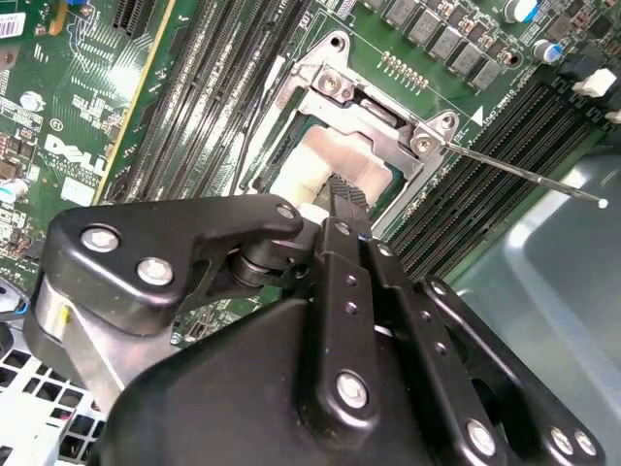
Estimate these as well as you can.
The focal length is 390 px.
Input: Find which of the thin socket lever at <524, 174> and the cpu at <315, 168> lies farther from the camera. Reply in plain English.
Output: The cpu sits farther back.
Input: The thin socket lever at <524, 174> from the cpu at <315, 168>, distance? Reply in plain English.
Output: Roughly 0.078 m.
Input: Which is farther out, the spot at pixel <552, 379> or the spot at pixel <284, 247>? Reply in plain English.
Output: The more distant is the spot at pixel <552, 379>.
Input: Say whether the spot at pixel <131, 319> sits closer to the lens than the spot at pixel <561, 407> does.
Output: yes
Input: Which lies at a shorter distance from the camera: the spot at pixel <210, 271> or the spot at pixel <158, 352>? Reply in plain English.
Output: The closer one is the spot at pixel <158, 352>.
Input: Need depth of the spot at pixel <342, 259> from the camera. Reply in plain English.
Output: Its depth is about 0.101 m.
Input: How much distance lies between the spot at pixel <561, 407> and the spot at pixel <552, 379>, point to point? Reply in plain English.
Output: 0.060 m
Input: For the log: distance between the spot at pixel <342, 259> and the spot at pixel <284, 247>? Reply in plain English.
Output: roughly 0.017 m
